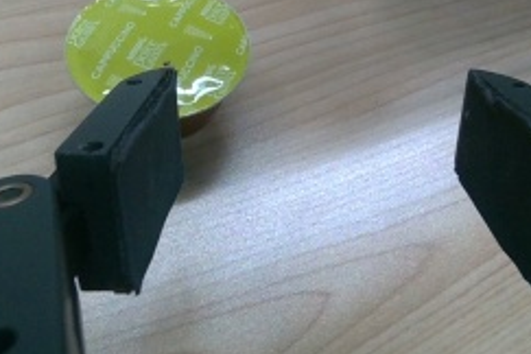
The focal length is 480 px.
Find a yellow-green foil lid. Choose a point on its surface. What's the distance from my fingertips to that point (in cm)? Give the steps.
Where the fingertips would meet: at (311, 88), depth ≈ 10.8 cm
Yellow-green foil lid: at (156, 25), depth ≈ 14.5 cm
Forward = object depth - fingertip depth = 14.5 - 10.8 = 3.7 cm
Right of the fingertips ≈ -4.6 cm
Down from the fingertips ≈ -2.1 cm
Total distance = √(forward² + right² + down²) = √(3.7² + (-4.6)² + (-2.1)²) = 6.3 cm
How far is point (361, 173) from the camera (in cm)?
16.9
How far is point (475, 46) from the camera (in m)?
0.214
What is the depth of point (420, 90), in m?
0.195
